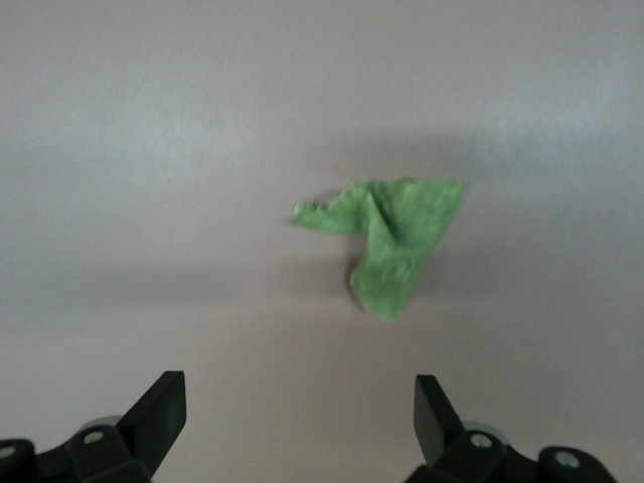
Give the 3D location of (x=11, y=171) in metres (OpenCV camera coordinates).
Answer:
(-0.234, -0.055, 0.288)

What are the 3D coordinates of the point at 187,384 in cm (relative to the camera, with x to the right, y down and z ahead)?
(-11.8, 11.9, 33.2)

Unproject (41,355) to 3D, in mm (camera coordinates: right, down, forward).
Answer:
(-237, 92, 323)

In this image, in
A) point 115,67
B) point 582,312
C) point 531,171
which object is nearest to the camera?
point 115,67

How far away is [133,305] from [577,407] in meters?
0.39

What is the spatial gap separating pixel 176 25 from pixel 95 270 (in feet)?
0.63

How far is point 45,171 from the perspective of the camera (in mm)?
288

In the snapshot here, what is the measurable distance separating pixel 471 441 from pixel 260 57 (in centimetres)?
26.5

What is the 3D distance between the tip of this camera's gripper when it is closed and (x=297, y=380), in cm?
17.8

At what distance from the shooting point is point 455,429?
4.50 inches

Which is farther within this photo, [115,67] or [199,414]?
[199,414]

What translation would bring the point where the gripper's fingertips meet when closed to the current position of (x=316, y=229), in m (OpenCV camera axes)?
(0.004, -0.075, 0.139)

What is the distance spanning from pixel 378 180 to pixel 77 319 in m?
0.27

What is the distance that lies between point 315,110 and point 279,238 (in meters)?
0.10

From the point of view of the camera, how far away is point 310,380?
0.33m

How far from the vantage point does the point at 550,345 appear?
13.05 inches

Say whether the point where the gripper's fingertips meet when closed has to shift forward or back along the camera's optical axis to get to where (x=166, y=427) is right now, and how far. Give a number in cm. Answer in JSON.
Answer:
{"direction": "back", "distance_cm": 3.0}

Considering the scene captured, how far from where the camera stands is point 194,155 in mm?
288

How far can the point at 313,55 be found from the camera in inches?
10.80

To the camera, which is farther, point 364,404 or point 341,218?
point 364,404

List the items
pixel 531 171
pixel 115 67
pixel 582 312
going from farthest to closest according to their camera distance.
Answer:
1. pixel 582 312
2. pixel 531 171
3. pixel 115 67

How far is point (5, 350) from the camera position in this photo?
0.32 m

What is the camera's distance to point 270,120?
0.28m

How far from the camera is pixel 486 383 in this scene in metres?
0.34

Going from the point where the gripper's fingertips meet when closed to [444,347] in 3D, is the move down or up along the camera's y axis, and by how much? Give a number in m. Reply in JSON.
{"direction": "down", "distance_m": 0.024}

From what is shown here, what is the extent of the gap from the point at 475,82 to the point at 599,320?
224 mm
